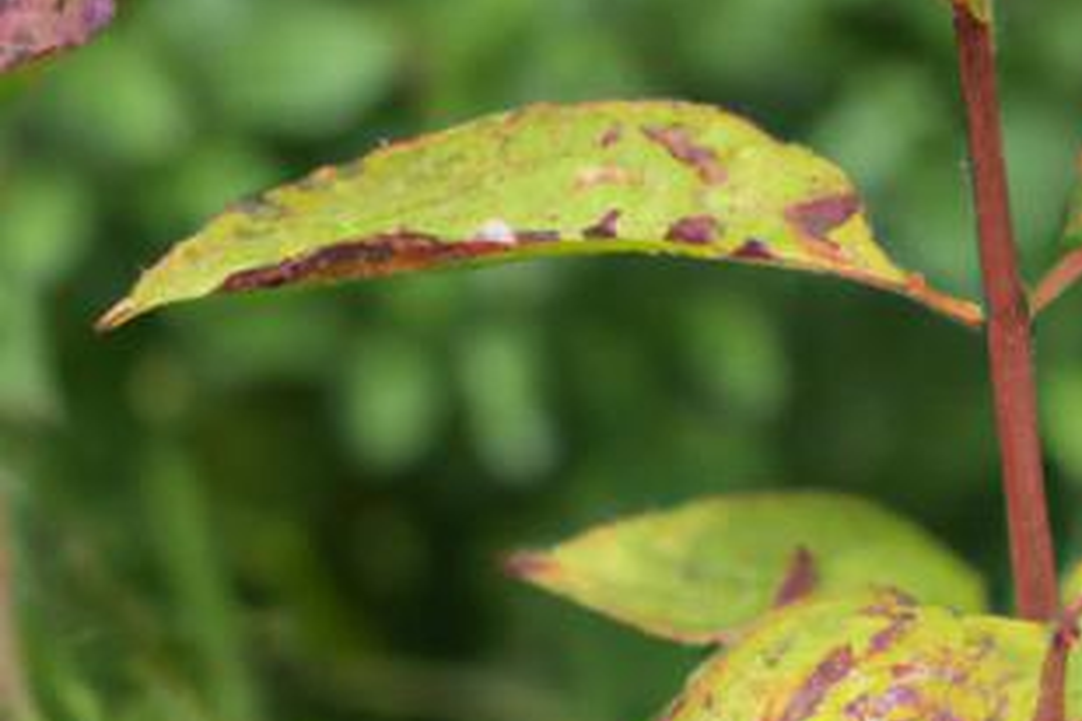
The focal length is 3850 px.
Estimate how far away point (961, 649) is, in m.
0.352
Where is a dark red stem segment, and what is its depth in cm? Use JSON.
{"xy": [1024, 460], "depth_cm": 36.4}
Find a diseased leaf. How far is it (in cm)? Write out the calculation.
Position in the image: (544, 208)
Edge pixels: (103, 320), (852, 187)
Apparent span = sqrt((852 - 103)^2 + (320 - 187)^2) = 761 px
Physical span ≈ 6.9 cm
Depth = focal length * physical span / apparent span = 3850 * 6.9 / 761 = 34.9 cm
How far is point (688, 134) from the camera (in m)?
0.359
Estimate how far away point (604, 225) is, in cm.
34.9
